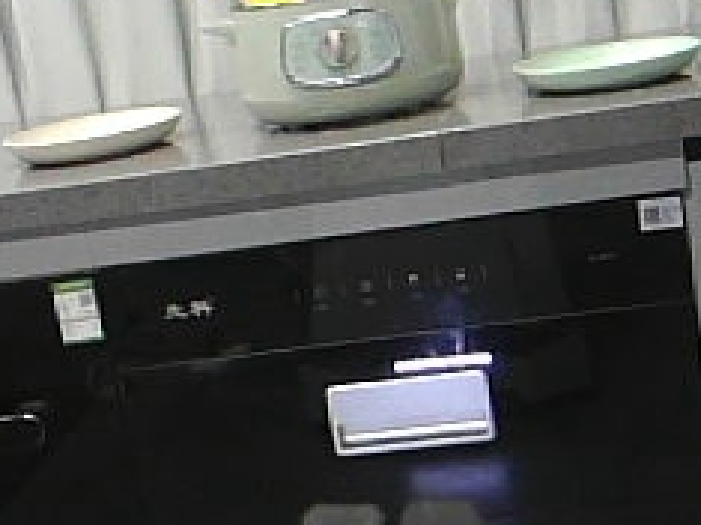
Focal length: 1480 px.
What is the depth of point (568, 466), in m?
1.502
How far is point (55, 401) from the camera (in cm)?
152.8
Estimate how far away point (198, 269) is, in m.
1.453
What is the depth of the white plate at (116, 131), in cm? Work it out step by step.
Physical size ≈ 18.4 cm
Edges: (17, 151), (178, 119)
Size in pixels = sqrt((178 - 17)^2 + (151 - 119)^2) = 164 px
Depth = focal length * physical size / size in pixels = 1480 * 18.4 / 164 = 166.0 cm
